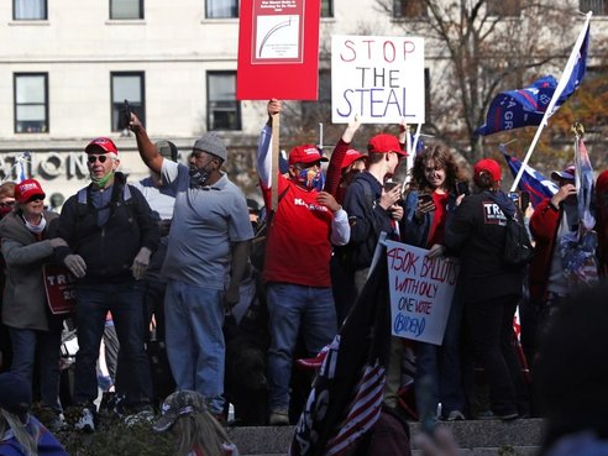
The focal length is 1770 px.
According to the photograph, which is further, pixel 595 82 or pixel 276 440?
pixel 595 82

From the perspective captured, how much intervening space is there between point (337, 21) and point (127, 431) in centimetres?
4043

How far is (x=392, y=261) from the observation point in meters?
11.8

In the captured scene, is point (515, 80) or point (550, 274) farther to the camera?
point (515, 80)

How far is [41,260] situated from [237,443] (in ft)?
6.47

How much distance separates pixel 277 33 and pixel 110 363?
12.7 ft

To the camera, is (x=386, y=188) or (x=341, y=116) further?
(x=341, y=116)

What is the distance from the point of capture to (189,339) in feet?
39.2

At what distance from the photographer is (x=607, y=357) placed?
263 cm

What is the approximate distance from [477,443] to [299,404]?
5.22ft

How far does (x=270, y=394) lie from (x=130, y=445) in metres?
1.79

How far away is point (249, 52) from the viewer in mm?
14467

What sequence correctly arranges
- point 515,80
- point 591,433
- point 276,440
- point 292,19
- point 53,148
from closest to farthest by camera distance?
point 591,433 → point 276,440 → point 292,19 → point 515,80 → point 53,148

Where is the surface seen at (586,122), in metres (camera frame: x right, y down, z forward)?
(6.60, -2.45, 41.09)

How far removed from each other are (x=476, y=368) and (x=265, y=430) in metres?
2.09

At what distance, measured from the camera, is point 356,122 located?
47.3ft

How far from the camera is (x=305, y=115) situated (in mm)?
43650

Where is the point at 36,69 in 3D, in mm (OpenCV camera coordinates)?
(-7597, -4502, 50666)

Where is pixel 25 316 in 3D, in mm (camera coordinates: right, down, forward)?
(-1868, 595, 12021)

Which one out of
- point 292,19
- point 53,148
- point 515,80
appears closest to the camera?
point 292,19

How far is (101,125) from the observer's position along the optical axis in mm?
50680

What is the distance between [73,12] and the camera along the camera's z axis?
5097cm

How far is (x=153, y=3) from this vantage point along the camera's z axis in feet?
167
